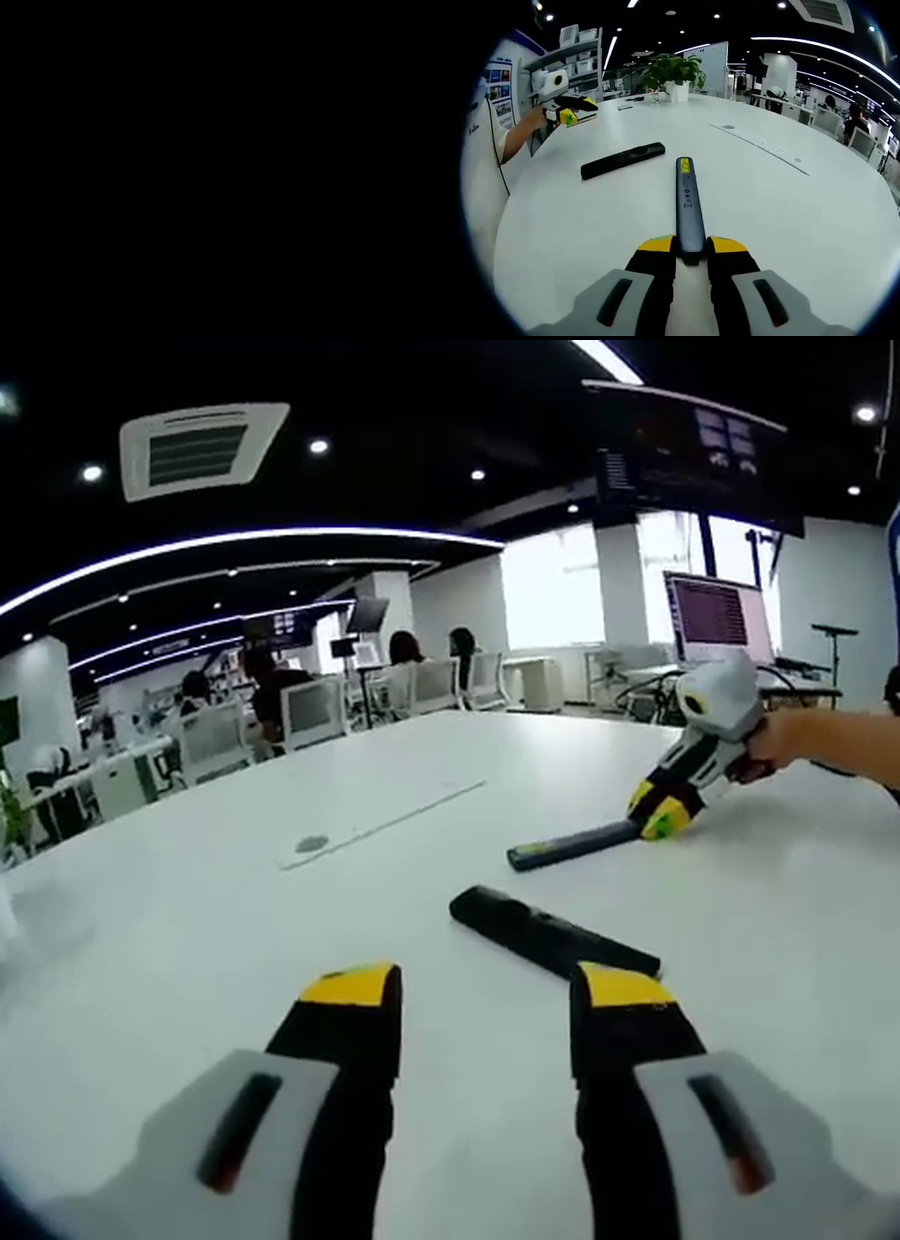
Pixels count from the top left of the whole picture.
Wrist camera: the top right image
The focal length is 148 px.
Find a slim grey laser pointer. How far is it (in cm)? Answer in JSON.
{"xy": [687, 204], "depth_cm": 14.5}
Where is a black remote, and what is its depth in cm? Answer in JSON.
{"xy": [624, 160], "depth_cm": 21.6}
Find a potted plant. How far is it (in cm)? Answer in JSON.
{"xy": [672, 70], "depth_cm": 59.8}
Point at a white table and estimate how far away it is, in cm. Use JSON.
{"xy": [802, 231], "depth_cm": 12.2}
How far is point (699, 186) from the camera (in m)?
0.189
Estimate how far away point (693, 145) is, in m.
0.291
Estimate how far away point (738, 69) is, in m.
4.545
